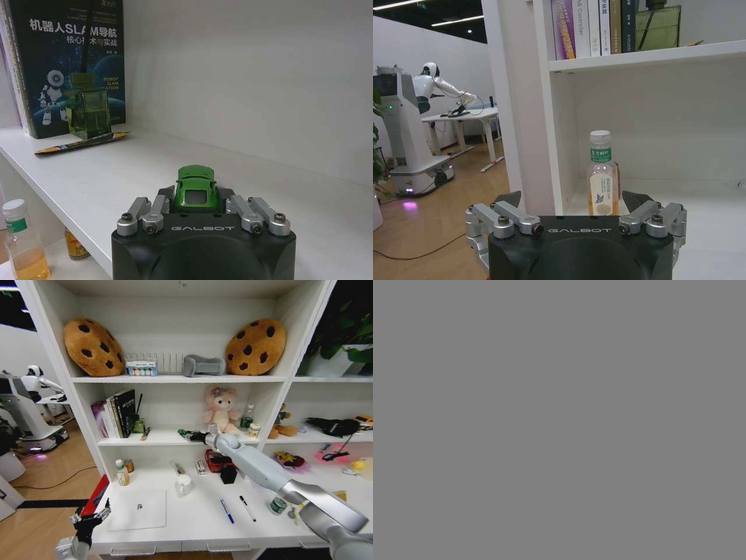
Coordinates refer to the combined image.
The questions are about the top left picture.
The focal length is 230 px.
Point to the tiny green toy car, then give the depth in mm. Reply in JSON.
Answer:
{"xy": [195, 185], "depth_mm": 200}

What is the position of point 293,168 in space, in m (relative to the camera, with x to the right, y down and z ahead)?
(0.140, 0.033, 0.290)

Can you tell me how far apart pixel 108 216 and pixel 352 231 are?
0.657ft

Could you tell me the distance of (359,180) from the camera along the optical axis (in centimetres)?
24.6

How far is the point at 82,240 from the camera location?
0.615 feet

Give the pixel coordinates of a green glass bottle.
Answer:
[88, 111]

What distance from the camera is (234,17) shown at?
0.30 meters

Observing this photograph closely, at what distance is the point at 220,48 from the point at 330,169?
0.693 ft

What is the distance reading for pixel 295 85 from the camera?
0.27 metres

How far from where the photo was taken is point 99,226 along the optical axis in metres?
0.19

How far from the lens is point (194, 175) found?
21.8cm

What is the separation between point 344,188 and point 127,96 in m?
0.43

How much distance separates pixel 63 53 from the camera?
1.351ft

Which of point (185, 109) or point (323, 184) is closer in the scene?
point (323, 184)

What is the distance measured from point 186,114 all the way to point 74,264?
0.48 meters

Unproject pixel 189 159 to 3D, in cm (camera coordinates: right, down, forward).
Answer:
(0.8, 2.5, 32.3)

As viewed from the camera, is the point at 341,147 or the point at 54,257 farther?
the point at 54,257

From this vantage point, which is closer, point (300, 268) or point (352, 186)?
point (300, 268)

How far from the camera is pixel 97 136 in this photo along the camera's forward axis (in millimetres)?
404
